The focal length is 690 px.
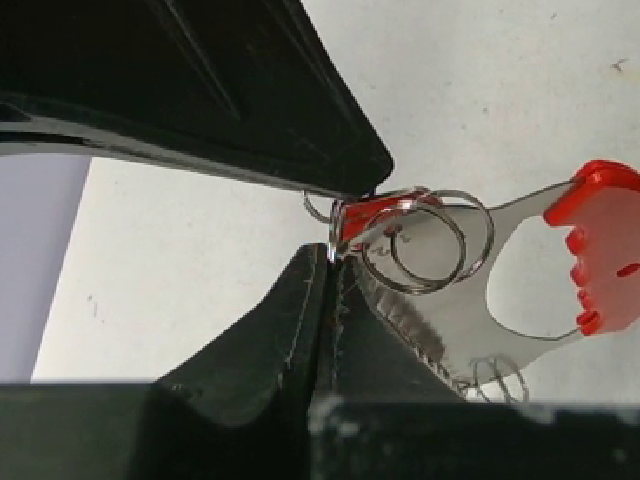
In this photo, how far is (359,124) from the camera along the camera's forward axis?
0.522 feet

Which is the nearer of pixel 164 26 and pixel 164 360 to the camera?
pixel 164 26

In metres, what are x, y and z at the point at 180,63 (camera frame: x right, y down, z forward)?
(-0.029, -0.037, 0.142)

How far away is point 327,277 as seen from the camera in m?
0.127

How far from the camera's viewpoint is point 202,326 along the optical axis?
0.563m

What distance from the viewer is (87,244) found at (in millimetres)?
736

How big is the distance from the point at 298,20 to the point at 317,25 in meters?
0.448

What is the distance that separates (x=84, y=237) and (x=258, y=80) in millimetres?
644

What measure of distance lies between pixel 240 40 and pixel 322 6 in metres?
0.463

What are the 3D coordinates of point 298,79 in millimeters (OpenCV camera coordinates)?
(-5, -36, 152)

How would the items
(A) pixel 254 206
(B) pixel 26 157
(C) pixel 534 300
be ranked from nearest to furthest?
(C) pixel 534 300 → (A) pixel 254 206 → (B) pixel 26 157

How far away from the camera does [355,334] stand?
9.8 centimetres

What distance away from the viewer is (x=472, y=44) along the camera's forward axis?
17.84 inches

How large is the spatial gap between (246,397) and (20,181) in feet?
2.454

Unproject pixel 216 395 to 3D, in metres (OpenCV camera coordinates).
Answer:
(-0.011, 0.017, 0.076)

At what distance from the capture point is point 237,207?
0.578 metres

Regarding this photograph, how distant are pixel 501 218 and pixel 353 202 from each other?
0.112ft

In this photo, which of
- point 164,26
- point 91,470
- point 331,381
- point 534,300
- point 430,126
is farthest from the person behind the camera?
point 430,126

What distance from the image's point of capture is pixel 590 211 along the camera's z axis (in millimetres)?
163

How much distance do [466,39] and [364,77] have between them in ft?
0.297

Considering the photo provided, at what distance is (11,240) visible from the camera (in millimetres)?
737

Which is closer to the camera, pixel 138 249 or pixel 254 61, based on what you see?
pixel 254 61

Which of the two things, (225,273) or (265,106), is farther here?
(225,273)
